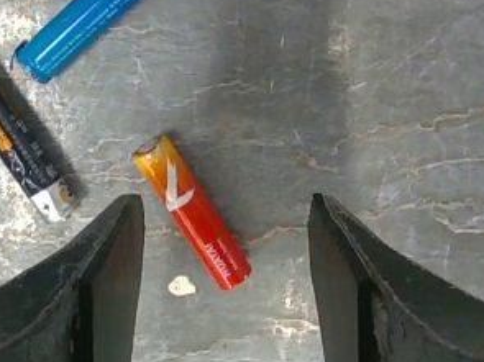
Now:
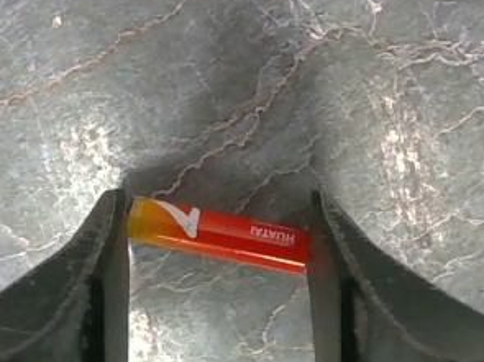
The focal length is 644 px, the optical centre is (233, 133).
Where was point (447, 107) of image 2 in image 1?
out of view
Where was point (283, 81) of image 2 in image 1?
out of view
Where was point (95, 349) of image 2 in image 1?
on the gripper
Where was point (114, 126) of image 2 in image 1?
out of view
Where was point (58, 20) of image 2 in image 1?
out of view
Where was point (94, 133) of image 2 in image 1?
out of view
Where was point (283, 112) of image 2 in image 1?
out of view
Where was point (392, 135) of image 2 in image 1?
out of view
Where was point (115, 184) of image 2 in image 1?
out of view
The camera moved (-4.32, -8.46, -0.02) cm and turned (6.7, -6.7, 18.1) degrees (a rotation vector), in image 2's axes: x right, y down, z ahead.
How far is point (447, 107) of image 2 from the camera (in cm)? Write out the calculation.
Same point in image 1: out of view, so can't triangulate
Estimated depth ≈ 14.8 cm
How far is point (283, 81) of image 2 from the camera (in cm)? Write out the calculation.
Same point in image 1: out of view, so can't triangulate
Estimated depth ≈ 15.0 cm
